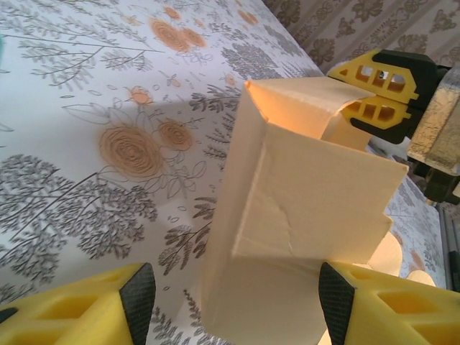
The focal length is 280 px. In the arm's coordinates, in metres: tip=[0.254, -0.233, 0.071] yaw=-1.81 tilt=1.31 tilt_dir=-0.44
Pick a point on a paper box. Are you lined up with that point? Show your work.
Paper box: at (305, 195)
Where the gripper would land if it went straight down: (237, 275)
Error right in the picture ≈ 0.000 m
Error up in the picture ≈ 0.010 m
Picture right, in the arm's axes = (cos(yaw), sin(yaw)) = (cos(-1.81), sin(-1.81)) = (-0.237, -0.972)
Picture up, in the arm's axes = (-sin(yaw), cos(yaw)) = (0.972, -0.237)
Move = error right × picture right + error up × picture up = 0.000 × (-0.237, -0.972) + 0.010 × (0.972, -0.237) = (0.010, -0.002) m
New position = tip + move = (0.254, -0.233) + (0.010, -0.002) = (0.264, -0.235) m
Length of the move = √(0.010² + (-0.002)²) = 0.010 m
Lined up (within 0.02 m)? 0.010 < 0.02, so yes
